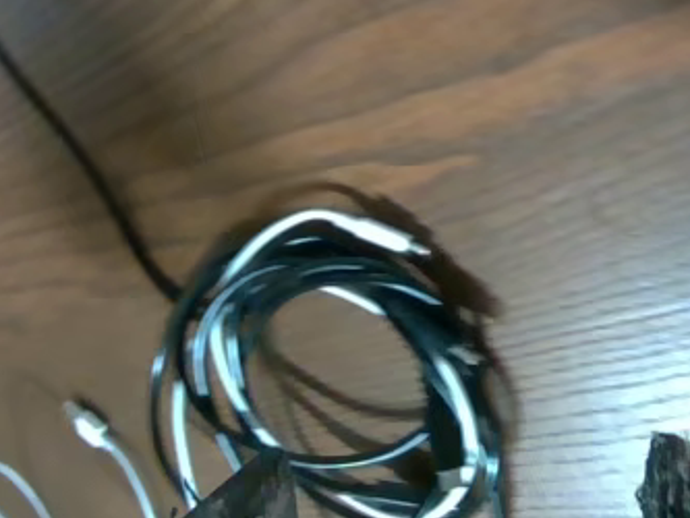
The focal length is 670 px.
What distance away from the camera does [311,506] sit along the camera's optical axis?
0.917 ft

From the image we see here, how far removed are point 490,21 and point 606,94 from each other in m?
0.039

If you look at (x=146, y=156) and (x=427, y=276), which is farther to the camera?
(x=146, y=156)

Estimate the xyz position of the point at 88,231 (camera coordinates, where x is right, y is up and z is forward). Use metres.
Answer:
(-0.111, 0.012, 0.319)

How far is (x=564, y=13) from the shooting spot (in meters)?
0.170

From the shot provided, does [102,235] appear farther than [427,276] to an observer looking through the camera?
Yes

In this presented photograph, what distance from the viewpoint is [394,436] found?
0.795 feet

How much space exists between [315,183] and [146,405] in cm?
15.5

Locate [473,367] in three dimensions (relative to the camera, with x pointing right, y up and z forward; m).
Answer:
(0.042, -0.035, 0.213)

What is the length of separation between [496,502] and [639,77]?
0.469ft

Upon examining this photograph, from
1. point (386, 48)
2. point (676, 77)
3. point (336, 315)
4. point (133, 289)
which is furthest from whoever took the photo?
point (133, 289)

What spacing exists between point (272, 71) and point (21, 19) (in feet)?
0.453

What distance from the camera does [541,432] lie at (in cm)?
20.5

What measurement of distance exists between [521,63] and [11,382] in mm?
337

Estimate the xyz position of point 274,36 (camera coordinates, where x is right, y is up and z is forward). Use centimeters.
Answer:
(-2.2, 7.4, 23.0)

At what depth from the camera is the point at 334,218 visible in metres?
0.228

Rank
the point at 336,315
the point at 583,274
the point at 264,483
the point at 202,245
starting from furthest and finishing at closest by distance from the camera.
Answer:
the point at 202,245, the point at 336,315, the point at 583,274, the point at 264,483

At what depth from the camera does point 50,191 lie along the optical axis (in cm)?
32.8

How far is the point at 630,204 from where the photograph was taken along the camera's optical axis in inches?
6.75

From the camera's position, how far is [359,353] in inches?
9.55

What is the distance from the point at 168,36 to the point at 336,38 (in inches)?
3.00

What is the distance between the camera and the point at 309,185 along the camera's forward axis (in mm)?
237

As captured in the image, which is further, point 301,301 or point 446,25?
point 301,301
